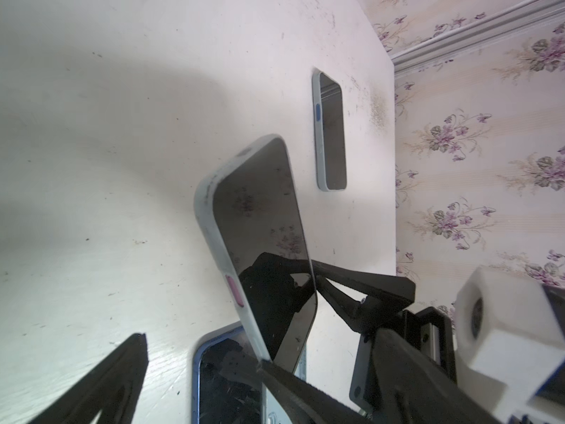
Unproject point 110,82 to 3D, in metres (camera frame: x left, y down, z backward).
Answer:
(0.104, -0.073, -0.134)

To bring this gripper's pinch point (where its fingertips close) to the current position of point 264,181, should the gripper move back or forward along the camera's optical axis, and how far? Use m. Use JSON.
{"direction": "forward", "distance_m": 0.031}

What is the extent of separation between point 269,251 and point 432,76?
76.8 centimetres

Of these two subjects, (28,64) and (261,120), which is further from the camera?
(261,120)

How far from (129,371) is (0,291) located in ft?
0.265

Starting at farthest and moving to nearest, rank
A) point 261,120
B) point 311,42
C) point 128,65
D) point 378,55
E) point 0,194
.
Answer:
point 378,55 → point 311,42 → point 261,120 → point 128,65 → point 0,194

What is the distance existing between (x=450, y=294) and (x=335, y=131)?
0.562 metres

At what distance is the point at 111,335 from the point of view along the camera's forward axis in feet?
0.441

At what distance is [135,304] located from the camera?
0.476 feet

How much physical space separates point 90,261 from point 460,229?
2.498ft

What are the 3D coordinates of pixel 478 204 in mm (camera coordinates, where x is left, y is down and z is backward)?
(-474, -19, -624)

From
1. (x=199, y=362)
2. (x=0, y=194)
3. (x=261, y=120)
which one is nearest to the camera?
(x=0, y=194)

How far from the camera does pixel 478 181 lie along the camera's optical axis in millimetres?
624

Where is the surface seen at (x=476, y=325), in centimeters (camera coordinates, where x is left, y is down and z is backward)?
(-8.2, 4.5, -11.0)

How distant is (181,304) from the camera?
17.0 centimetres

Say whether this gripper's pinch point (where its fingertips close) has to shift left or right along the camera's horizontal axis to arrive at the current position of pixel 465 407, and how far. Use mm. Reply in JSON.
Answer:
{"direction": "right", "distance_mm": 53}

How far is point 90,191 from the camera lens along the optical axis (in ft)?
0.415

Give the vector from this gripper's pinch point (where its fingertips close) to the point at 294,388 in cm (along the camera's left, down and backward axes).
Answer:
(-1.4, 3.9, -3.6)

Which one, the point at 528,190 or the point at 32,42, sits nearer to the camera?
the point at 32,42

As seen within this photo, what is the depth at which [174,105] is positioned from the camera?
0.166 metres

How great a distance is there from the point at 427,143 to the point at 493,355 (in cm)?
70.0

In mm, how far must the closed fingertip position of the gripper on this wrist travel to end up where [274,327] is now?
50

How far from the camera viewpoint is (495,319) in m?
0.097

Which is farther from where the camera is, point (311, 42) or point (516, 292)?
point (311, 42)

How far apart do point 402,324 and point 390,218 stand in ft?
1.507

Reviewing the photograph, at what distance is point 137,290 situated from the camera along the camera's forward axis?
146mm

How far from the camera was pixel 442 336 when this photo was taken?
16.8 centimetres
